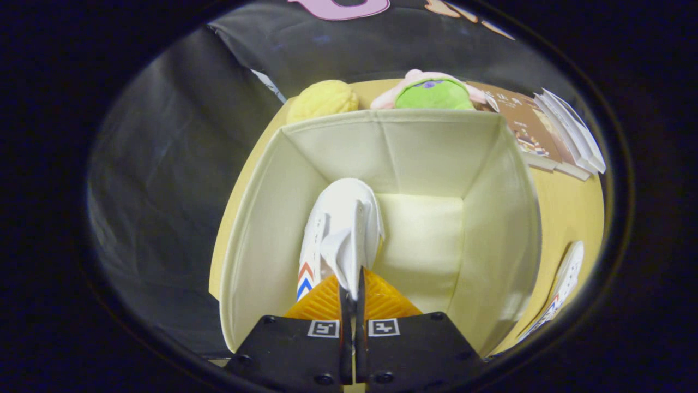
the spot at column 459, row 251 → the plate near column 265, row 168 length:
No plate in this image.
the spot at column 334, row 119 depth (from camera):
12.9 cm.
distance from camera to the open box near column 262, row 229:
13.7 cm.
